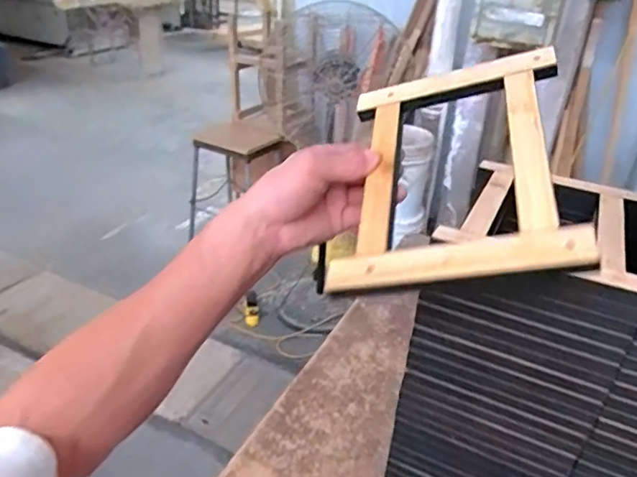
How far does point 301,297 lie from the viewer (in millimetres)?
2701

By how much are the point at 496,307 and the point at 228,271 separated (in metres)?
0.24

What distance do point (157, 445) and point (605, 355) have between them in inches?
69.59

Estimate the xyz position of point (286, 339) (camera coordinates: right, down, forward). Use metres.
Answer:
(-0.151, 0.476, 2.508)

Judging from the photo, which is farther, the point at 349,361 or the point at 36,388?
the point at 349,361

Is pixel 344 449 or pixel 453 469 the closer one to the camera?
pixel 453 469

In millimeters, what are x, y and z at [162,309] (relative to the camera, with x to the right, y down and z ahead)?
(-117, 54, 401)

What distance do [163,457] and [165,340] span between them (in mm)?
1653

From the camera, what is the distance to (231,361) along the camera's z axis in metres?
2.36

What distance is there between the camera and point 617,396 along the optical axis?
0.47 meters

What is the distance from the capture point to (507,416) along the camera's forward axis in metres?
0.54

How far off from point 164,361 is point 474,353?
29.7 centimetres

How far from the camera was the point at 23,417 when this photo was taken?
35.8 centimetres

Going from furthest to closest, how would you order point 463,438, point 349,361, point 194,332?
point 349,361 → point 463,438 → point 194,332

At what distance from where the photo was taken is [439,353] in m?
0.54

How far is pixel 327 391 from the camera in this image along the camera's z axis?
1.19 m

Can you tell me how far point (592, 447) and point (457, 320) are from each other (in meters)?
0.17

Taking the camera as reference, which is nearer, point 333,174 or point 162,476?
point 333,174

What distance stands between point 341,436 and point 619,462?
2.145ft

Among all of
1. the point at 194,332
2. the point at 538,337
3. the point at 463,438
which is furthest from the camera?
the point at 463,438

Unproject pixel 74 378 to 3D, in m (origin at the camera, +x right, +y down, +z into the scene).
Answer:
(-0.173, 0.100, 0.377)

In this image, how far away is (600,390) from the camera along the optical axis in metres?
0.48

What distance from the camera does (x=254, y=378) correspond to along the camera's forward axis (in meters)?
2.27
